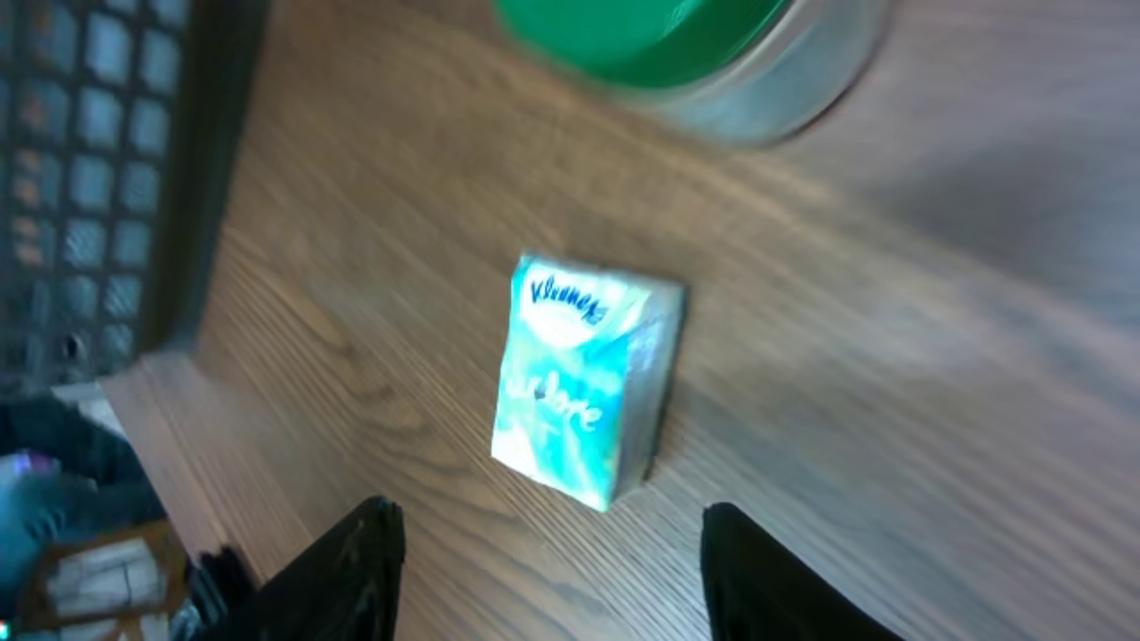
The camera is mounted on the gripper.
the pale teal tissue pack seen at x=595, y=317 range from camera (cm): 17.6
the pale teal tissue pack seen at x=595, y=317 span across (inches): 2.2
